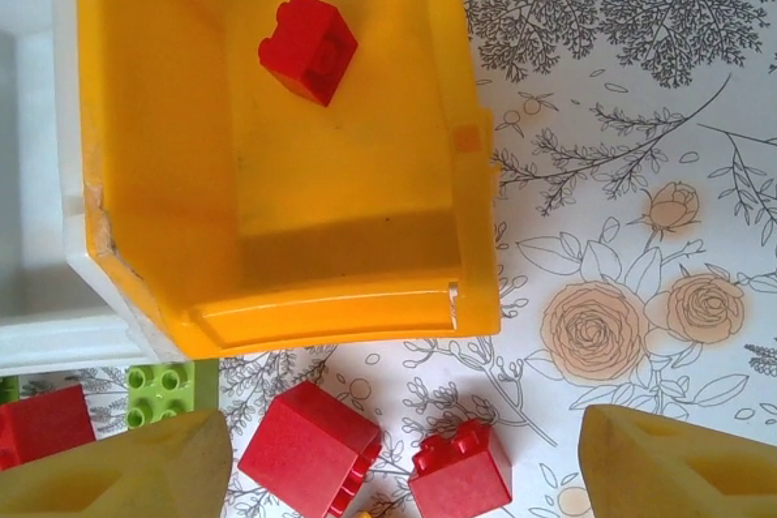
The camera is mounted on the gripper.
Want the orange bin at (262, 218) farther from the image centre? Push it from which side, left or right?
right
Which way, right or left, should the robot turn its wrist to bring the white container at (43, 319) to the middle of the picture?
left
